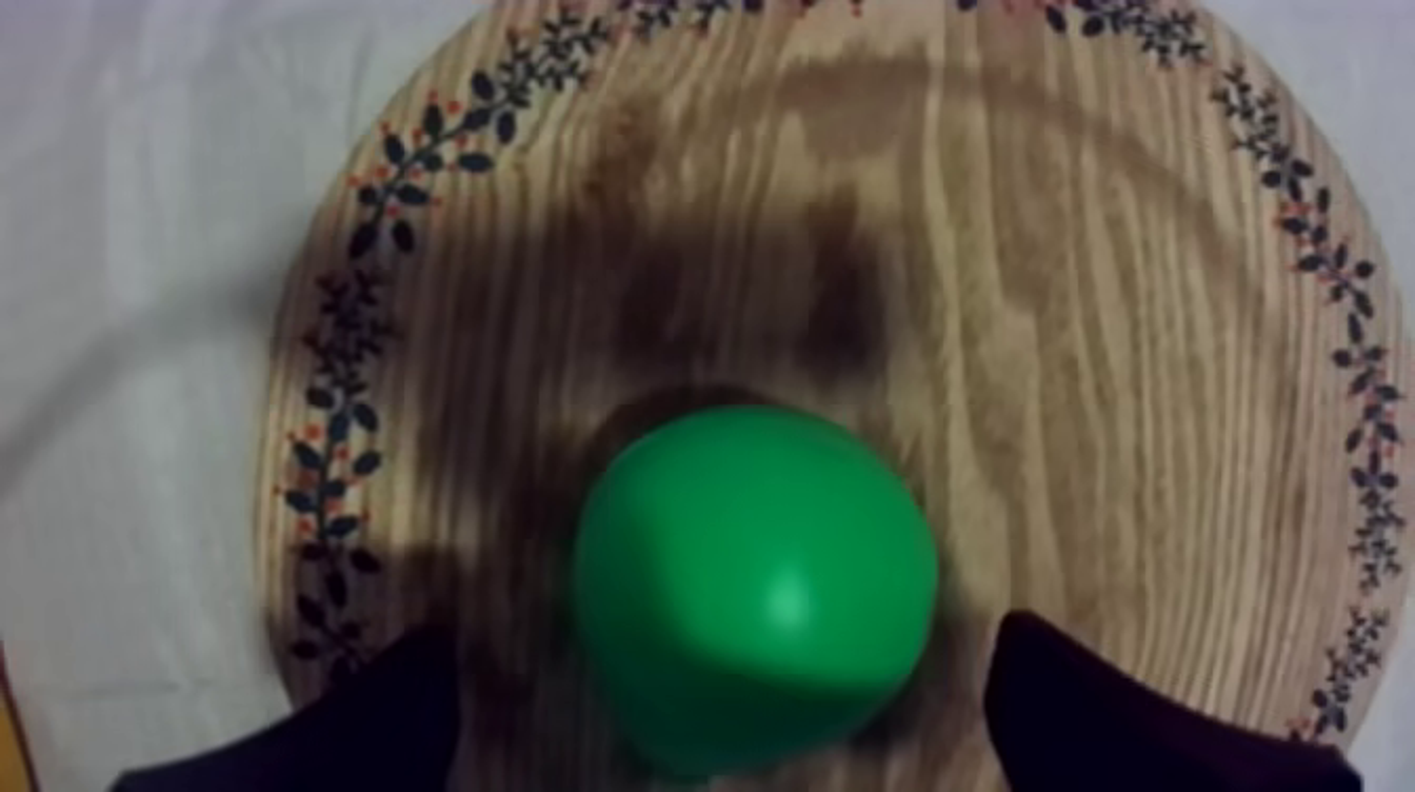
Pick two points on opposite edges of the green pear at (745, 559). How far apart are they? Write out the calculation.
True size ≈ 6.8 cm
Opposite edges: (691, 413), (814, 747)
Apparent size = √((814 − 691)² + (747 − 413)²) = 356 px
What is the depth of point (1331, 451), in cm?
18.3
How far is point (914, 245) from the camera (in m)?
0.187
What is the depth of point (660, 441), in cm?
15.4
